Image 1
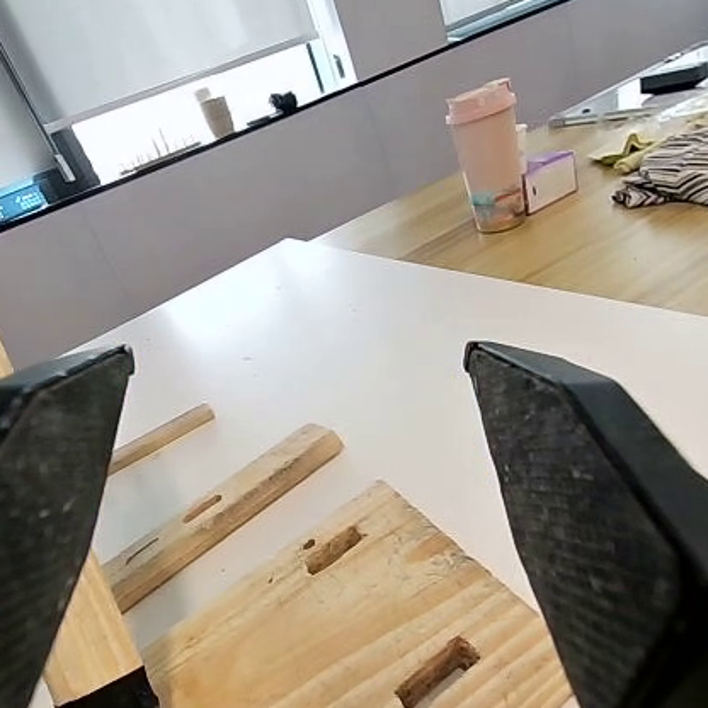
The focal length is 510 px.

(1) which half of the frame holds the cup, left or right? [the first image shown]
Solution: right
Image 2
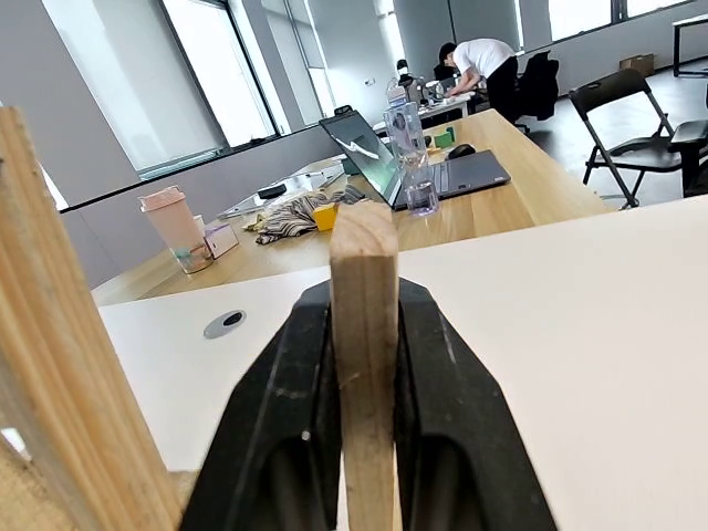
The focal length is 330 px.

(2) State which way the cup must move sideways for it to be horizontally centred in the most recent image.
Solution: right
